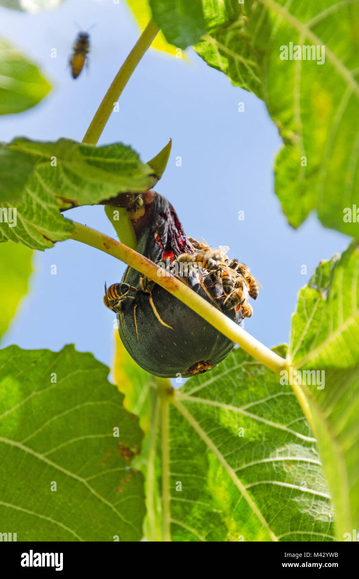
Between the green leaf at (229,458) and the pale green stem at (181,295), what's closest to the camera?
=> pale green stem
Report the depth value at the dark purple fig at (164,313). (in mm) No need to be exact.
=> 254
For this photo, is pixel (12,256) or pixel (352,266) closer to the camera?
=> pixel (352,266)
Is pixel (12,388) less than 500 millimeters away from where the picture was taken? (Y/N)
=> Y
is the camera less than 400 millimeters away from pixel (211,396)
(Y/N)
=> Y
